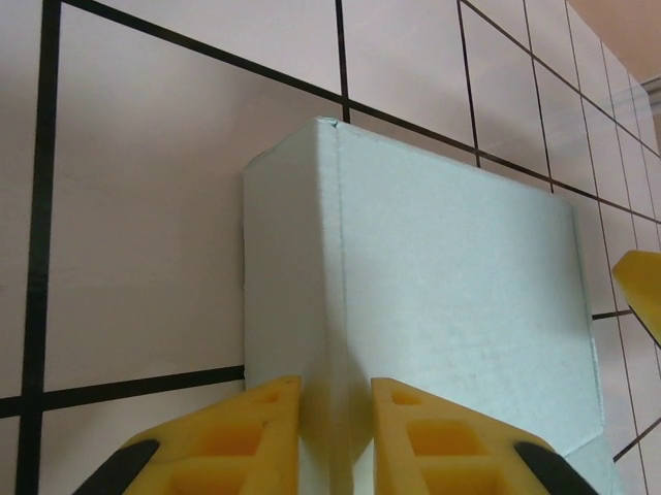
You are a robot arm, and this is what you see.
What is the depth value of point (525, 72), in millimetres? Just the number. 294
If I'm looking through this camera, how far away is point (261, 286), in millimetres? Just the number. 113
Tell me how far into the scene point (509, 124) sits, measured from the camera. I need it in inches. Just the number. 10.4
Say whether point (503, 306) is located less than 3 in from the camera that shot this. no
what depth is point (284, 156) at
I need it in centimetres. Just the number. 10.8
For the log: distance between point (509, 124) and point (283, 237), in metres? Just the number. 0.219
